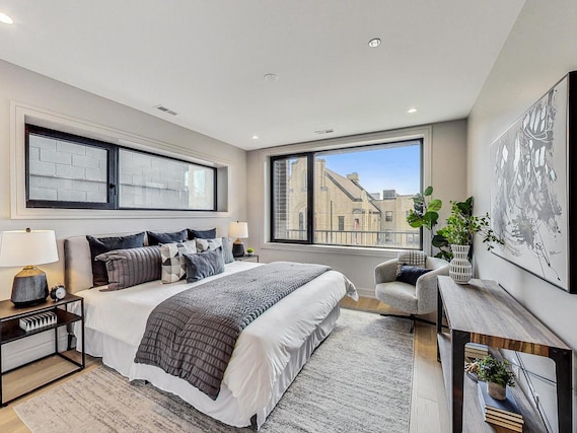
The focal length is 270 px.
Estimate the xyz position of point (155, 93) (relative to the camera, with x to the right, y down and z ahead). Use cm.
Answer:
(-141, -129, 280)

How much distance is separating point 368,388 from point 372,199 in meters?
3.01

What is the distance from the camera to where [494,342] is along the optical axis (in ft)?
4.19

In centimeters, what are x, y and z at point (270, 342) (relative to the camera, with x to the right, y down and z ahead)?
(-12, 79, 169)

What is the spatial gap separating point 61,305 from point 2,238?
2.61 ft

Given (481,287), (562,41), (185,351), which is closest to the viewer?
(562,41)

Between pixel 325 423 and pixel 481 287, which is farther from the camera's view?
pixel 481 287

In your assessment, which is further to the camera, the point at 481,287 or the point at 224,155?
the point at 224,155

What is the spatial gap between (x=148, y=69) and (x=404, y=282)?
11.8 ft

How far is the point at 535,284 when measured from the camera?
1522 mm

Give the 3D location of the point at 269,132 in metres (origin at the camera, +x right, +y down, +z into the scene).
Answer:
(-0.31, -1.30, 4.17)

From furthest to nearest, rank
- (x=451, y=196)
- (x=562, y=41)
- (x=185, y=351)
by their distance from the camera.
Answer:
(x=451, y=196) > (x=185, y=351) > (x=562, y=41)

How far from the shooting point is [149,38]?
1.92m

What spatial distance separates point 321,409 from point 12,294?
2505 mm

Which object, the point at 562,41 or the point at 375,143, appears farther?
the point at 375,143

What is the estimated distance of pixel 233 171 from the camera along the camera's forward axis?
4.91m

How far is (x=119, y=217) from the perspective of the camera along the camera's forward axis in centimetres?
309

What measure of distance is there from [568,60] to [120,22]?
2.49m

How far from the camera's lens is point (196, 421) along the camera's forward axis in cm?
175

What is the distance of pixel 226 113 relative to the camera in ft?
11.0

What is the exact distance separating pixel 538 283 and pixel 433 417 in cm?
111

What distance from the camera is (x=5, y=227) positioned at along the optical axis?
2200mm

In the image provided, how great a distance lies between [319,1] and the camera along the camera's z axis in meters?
1.62
